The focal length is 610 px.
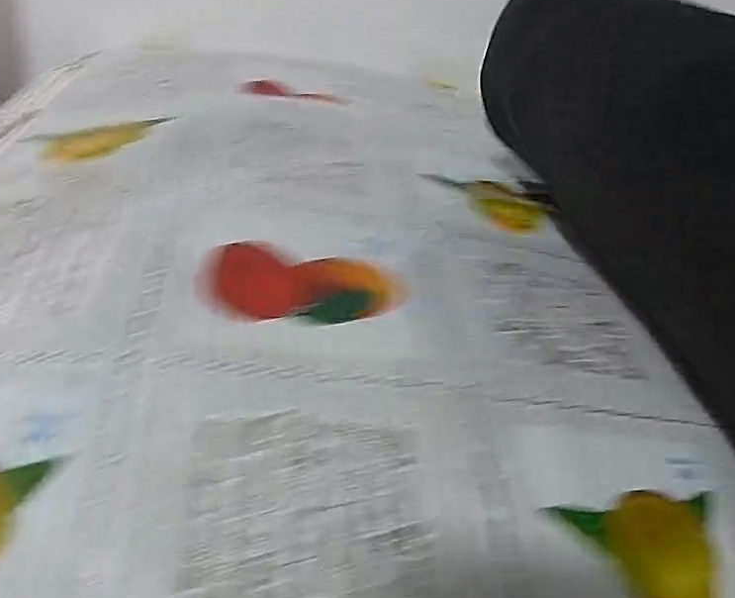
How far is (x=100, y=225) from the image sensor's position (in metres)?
0.251

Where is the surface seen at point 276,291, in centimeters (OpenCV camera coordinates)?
(-3.5, -0.4, 23.6)

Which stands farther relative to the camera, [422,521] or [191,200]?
[191,200]

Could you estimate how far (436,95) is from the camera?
50.5 centimetres

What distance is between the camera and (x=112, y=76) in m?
0.410

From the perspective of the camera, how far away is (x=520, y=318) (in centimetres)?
26.0

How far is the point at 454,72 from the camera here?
0.527 m

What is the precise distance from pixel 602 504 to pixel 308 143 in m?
0.265

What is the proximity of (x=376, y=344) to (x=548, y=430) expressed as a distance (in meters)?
0.070

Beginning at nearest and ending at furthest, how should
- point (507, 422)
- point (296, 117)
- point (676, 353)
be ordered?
1. point (507, 422)
2. point (676, 353)
3. point (296, 117)

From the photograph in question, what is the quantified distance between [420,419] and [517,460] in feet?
0.115

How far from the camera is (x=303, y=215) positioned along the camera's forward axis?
0.946 ft

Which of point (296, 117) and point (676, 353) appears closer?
point (676, 353)

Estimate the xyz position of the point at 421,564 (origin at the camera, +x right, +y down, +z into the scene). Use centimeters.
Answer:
(1.5, 7.1, 15.2)

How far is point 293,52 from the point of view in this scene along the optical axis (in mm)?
506

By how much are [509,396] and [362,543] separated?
0.289 feet

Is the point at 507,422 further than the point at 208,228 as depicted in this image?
No

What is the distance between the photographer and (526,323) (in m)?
0.258

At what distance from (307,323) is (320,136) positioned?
187 mm

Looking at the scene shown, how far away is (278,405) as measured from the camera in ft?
0.616

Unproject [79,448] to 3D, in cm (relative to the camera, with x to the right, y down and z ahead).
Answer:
(-8.4, 3.8, 15.9)

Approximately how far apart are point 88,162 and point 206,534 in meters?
0.231

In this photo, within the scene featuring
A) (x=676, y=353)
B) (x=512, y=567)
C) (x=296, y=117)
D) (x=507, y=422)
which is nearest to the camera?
(x=512, y=567)
